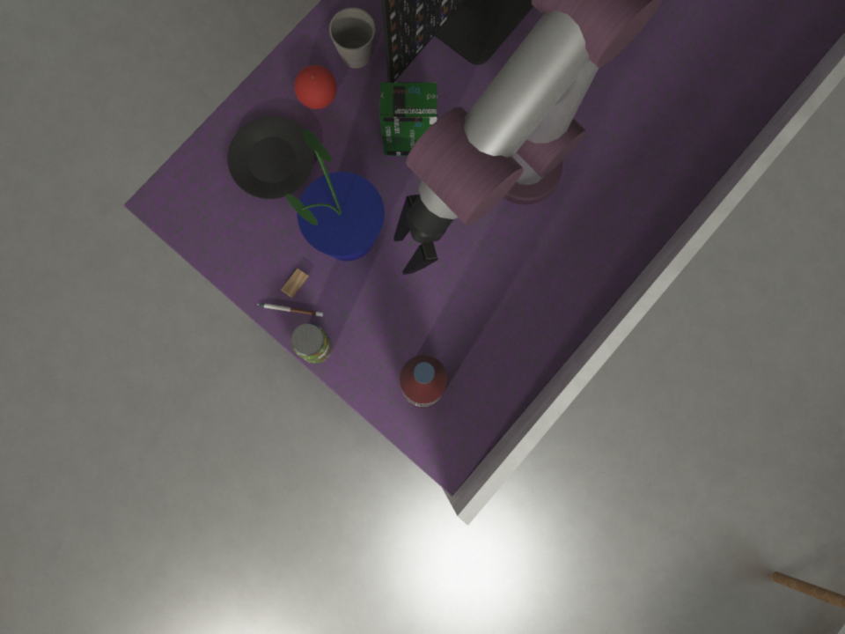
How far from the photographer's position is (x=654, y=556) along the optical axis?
7.091ft

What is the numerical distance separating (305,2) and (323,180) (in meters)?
1.249

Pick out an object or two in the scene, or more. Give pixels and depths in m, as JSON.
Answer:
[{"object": "bottle", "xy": [422, 380], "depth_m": 1.165}, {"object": "box", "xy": [406, 114], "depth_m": 1.353}]

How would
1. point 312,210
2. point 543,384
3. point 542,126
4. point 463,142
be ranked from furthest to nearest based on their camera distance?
1. point 543,384
2. point 312,210
3. point 542,126
4. point 463,142

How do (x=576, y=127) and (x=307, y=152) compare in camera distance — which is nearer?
(x=576, y=127)

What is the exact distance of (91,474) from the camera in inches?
86.06

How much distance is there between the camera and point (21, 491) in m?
2.178

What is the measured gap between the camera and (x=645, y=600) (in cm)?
214.4

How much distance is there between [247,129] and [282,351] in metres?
0.851

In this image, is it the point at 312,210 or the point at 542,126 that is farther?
the point at 312,210

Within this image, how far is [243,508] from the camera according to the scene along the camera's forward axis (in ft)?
7.134

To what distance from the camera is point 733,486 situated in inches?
86.27

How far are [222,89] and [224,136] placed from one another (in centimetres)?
90.7

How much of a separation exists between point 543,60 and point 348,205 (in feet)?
1.695

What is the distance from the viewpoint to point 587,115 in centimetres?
154.7

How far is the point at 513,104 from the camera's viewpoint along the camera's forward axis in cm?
97.1

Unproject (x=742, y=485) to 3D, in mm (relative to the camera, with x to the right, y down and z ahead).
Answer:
(869, 458, 2192)

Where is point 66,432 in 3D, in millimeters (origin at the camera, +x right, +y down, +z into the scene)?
(-972, 316, 2203)
